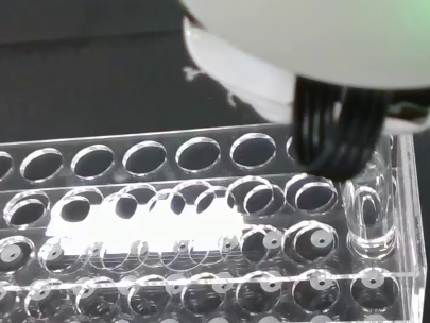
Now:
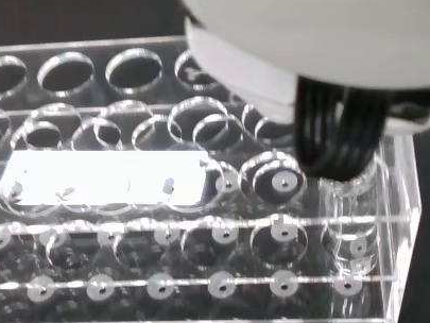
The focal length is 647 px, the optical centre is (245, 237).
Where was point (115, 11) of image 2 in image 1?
[175, 95]
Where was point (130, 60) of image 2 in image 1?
[194, 146]
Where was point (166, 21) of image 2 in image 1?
[219, 103]
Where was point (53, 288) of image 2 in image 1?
out of view
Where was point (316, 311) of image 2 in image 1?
out of view
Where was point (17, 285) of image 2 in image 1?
out of view
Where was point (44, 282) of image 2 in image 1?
out of view
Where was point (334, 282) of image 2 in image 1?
out of view
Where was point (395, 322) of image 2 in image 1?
out of view
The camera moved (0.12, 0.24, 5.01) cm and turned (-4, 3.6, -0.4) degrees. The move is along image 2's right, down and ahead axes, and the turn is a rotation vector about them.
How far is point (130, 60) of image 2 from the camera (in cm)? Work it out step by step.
Match in image 1: (194, 146)
Lens distortion: small
Without the rotation = (194, 146) rotated by (4, -3.6, 0.4) degrees = (153, 98)
Parallax in y = 98 − 60 = 38 px
Pixels from centre = 98 − 237 = -139 px
Depth = (focal length × move down − pixels from centre × move ahead) / parallax = (647 × 0.24 − (-139) × 5.01) / 38 = (155.28 − (-696.39)) / 38 = 851.67 / 38 = 22.4 cm
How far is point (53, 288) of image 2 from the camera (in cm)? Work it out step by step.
Match in image 1: out of view, so can't triangulate
Depth by eye ≈ 25.3 cm
